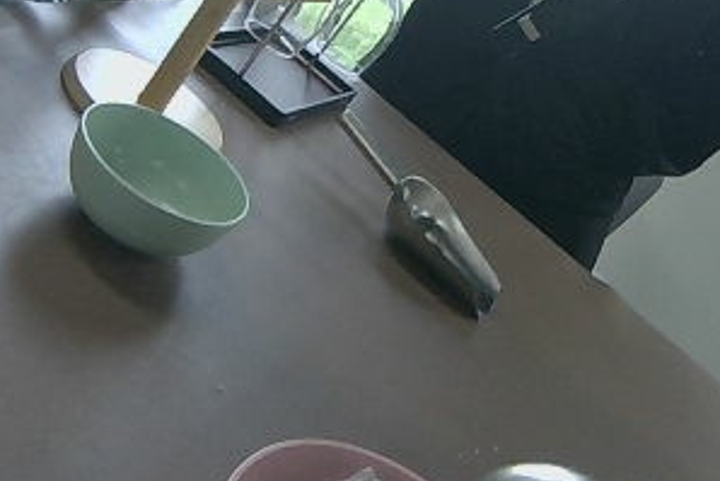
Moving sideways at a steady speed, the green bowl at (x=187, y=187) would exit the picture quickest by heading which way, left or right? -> left
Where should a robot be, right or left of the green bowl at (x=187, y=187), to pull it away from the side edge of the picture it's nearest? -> right
